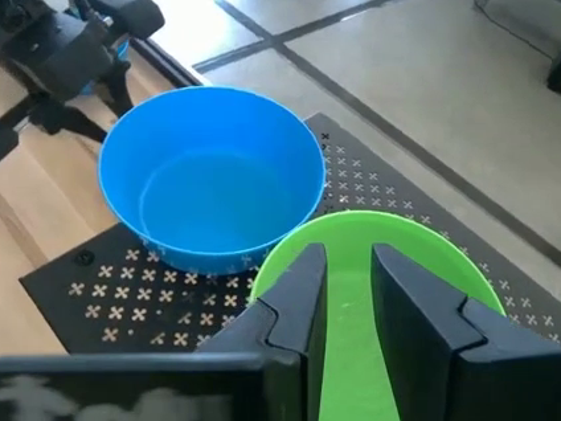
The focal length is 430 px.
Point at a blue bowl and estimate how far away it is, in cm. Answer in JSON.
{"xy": [211, 162], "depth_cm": 28.3}
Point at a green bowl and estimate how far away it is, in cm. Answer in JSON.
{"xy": [359, 403], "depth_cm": 20.9}
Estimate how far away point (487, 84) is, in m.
2.264
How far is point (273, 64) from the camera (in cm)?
203.6
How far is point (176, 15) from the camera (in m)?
2.144
